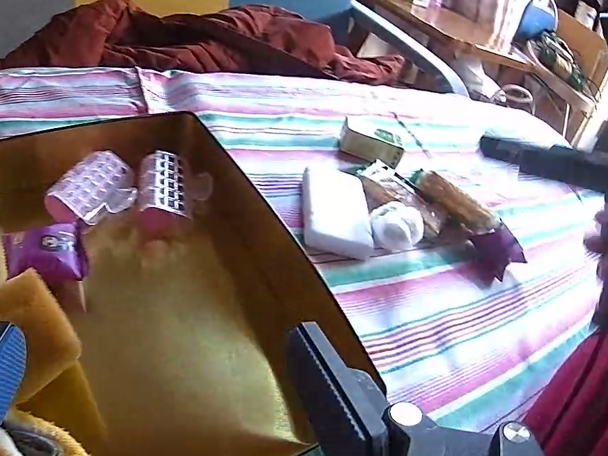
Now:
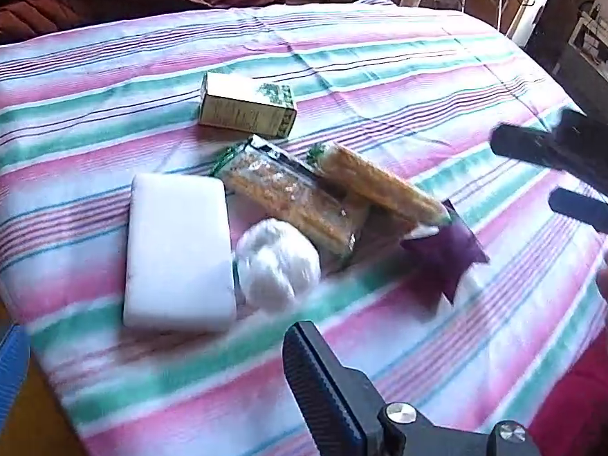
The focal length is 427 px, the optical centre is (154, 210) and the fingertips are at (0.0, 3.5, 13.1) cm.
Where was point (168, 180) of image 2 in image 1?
[329, 170]
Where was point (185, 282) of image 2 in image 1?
[343, 223]
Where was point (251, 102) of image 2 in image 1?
[377, 139]
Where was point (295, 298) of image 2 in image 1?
[410, 240]
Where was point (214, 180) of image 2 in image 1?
[355, 177]
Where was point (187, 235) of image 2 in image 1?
[341, 200]
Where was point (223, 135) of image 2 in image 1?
[354, 159]
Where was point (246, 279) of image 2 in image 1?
[380, 226]
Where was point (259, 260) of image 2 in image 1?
[388, 216]
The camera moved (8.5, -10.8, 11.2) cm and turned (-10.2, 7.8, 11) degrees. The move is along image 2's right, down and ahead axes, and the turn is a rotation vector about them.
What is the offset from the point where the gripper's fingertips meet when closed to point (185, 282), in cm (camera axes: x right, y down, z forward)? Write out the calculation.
In image 1: (343, 223)
Lens distortion: noticeable, but triangulation still works here
With the camera's turn undone = (343, 223) rotated by (10.2, -7.8, -11) degrees = (272, 118)
Disparity in y = 118 − 282 = -164 px
Pixels from centre = 118 − 210 = -92 px
Depth = (focal length × move down − pixels from centre × move ahead) ÷ disparity = (427 × (-10.8) − (-92) × 11.2) ÷ (-164) = (-4611.6 − (-1030.4)) ÷ (-164) = -3581.2 ÷ (-164) = 21.8 cm
Right of the camera = (x − centre x) × depth ÷ focal length = (185 − 154) × 21.8 ÷ 427 = 1.6 cm
Down from the camera = (y − centre y) × depth ÷ focal length = (282 − 210) × 21.8 ÷ 427 = 3.7 cm
Offset = (right, down, depth) − fingertips = (1.6, 3.7, 21.8) − (0.0, 3.5, 13.1) = (1.6, 0.2, 8.7) cm
If I closed now, would that point be between the fingertips? no
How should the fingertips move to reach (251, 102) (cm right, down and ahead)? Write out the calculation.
In image 1: (377, 139)
Lens distortion: too large to triangulate
Estimated depth ≈ 29.7 cm
Right of the camera ≈ 7.1 cm
Down from the camera ≈ -7.8 cm
Offset = (right, down, depth) − fingertips = (7.1, -7.8, 29.7) − (0.0, 3.5, 13.1) = (7.1, -11.3, 16.6) cm
If I closed now, would that point be between the fingertips? no
